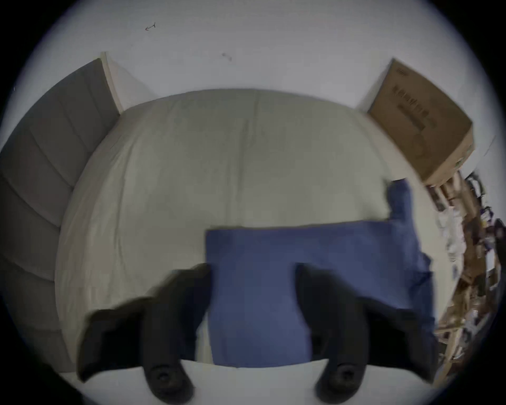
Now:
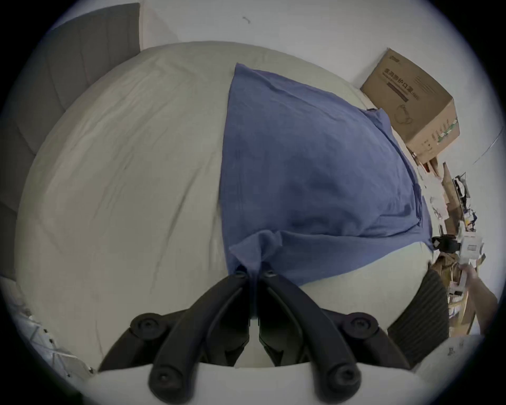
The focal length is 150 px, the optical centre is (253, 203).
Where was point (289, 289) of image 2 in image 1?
on the gripper
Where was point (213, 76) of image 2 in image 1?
[196, 234]
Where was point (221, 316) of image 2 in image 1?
on the gripper
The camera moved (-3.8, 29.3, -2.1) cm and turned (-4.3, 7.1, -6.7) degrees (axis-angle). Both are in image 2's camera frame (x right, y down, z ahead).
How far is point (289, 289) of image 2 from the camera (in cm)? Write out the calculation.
Same point in image 1: it moves with the camera, so can't triangulate
Depth ≈ 7.3 cm
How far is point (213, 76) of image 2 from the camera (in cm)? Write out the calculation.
Same point in image 1: (196, 234)
Lens distortion: too large to triangulate
Depth ≈ 23.7 cm
